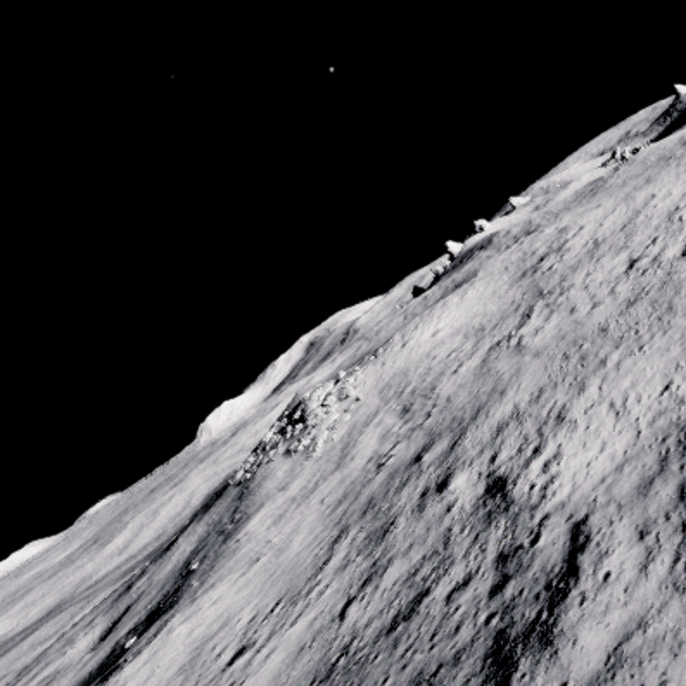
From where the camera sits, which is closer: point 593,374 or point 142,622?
point 593,374

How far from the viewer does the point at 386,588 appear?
721 inches

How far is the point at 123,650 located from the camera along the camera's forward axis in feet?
103

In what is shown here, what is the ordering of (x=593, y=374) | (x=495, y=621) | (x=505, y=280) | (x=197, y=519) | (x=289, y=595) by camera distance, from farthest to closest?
(x=197, y=519)
(x=505, y=280)
(x=289, y=595)
(x=593, y=374)
(x=495, y=621)

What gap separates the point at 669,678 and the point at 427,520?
1154cm

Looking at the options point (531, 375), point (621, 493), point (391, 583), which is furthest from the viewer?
point (531, 375)

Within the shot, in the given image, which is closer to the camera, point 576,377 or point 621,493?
point 621,493

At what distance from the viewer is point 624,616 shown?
11.0m

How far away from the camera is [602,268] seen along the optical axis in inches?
1198

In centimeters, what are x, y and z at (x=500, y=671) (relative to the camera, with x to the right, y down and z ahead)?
(346, 719, 1191)

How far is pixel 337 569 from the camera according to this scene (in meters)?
22.0

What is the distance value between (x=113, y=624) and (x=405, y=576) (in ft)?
108

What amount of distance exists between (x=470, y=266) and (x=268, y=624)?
49069 mm

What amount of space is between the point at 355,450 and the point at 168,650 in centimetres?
1371

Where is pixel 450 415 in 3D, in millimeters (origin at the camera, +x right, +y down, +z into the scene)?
(5438, 3688, 27607)

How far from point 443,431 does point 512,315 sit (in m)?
11.1

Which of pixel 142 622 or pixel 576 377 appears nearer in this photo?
pixel 576 377

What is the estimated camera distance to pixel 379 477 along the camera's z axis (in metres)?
27.1

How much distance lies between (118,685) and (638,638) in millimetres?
24386

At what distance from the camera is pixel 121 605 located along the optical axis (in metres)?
43.9

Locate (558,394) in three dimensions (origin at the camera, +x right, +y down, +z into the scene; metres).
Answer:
(8.67, 2.10, 21.76)

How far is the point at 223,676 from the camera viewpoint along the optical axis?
809 inches

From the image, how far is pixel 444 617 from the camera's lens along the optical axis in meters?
14.9
